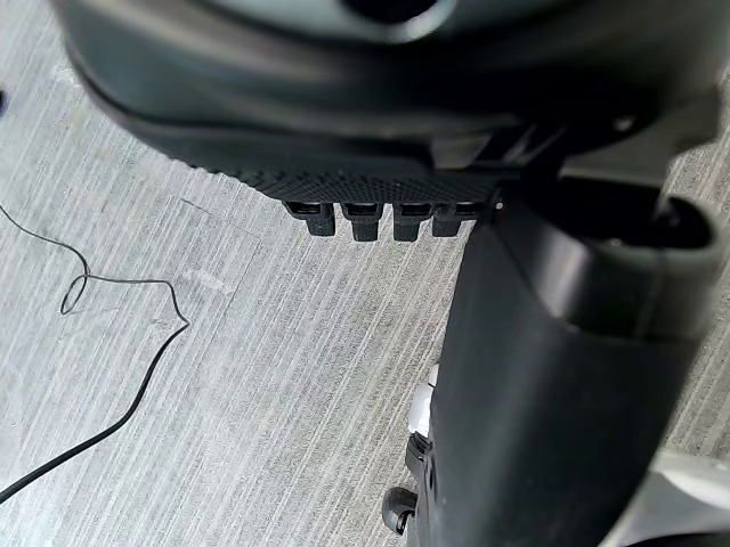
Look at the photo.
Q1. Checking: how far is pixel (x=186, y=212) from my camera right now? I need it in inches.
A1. 31.0 in

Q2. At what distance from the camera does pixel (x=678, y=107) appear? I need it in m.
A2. 0.046 m

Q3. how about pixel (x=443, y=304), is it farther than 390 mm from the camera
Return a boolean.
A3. True

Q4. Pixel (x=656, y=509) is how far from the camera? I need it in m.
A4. 0.102 m

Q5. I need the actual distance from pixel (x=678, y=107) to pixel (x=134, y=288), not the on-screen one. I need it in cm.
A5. 98.3 cm

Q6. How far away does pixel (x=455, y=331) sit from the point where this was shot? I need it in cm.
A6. 6.4 cm

